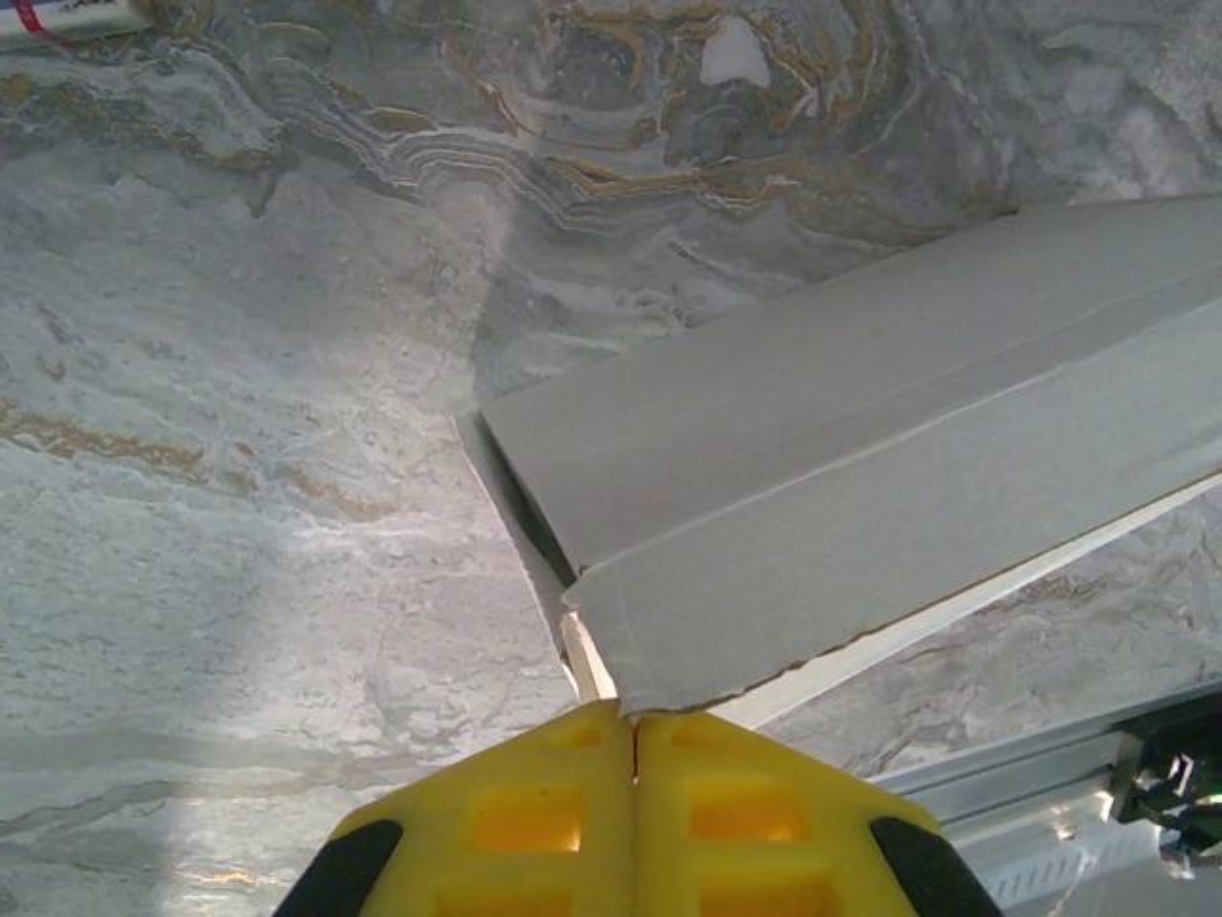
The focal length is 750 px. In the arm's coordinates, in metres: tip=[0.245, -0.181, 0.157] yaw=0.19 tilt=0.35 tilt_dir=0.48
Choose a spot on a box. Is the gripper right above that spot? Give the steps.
Box: at (795, 507)
Going straight down, the gripper lands at: (472, 425)
Gap right in the image ≈ 0.033 m
Gap up in the image ≈ 0.019 m (as if seen from straight overhead; perspective puts the point's pixel below the landing spot)
Image right, in the arm's axes = (cos(yaw), sin(yaw)) = (cos(0.19), sin(0.19)) = (0.982, 0.189)
Image up, in the arm's axes = (-sin(yaw), cos(yaw)) = (-0.189, 0.982)
Move = gap right × image right + gap up × image up = 0.033 × (0.982, 0.189) + 0.019 × (-0.189, 0.982) = (0.029, 0.025) m
Goal = tip + move = (0.245, -0.181) + (0.029, 0.025) = (0.274, -0.156) m
Length of the move = √(0.029² + 0.025²) = 0.038 m
Lined up (within 0.02 m)? 0.038 ≥ 0.02, so no
